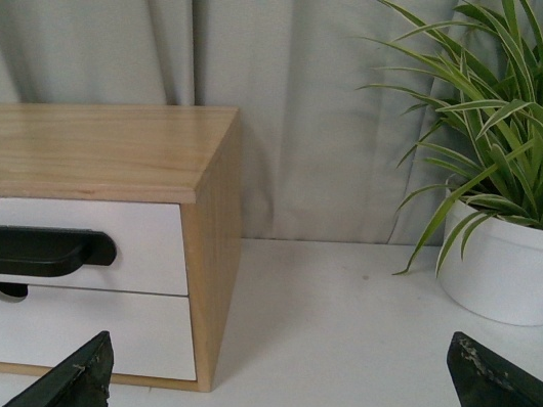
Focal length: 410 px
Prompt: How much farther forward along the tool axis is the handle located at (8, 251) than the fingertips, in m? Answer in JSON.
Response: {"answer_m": 0.175}

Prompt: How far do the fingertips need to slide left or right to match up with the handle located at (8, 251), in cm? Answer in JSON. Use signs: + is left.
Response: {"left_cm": 17.4}

